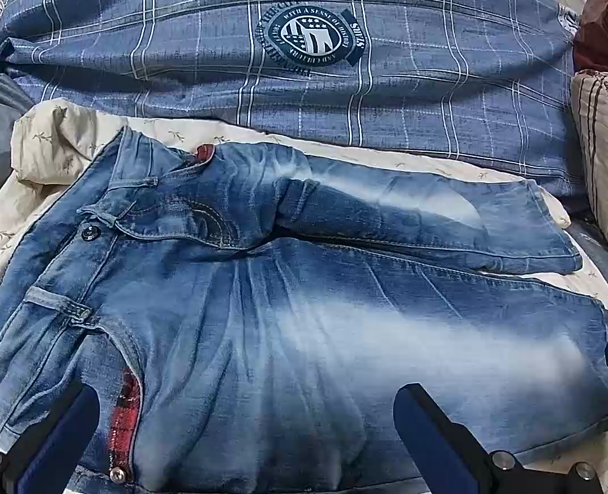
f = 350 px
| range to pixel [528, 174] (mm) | 524 |
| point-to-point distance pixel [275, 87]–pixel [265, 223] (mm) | 263 |
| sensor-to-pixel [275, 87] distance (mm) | 442 |
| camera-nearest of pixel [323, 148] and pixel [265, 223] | pixel [265, 223] |
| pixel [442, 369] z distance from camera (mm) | 228 |
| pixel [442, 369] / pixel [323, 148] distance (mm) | 332 |
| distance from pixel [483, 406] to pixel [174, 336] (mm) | 222 |
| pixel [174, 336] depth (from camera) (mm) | 197 |
